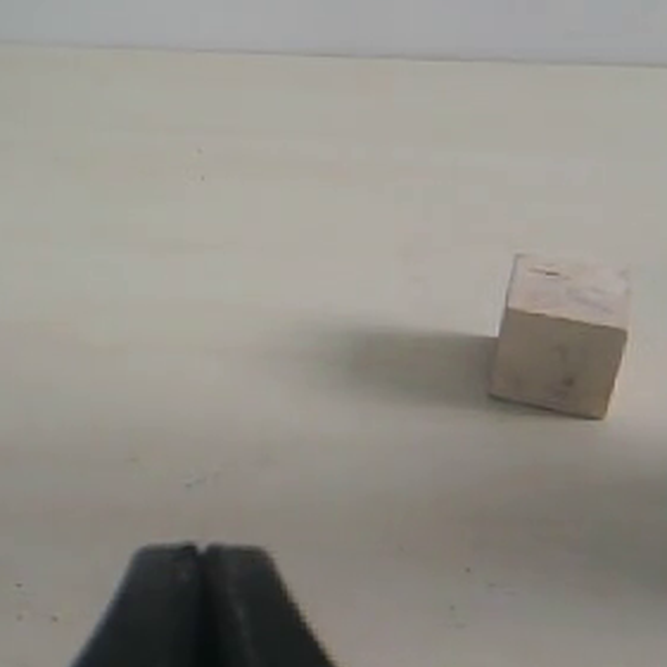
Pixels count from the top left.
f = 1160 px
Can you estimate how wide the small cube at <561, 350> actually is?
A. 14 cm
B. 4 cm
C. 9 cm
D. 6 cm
B
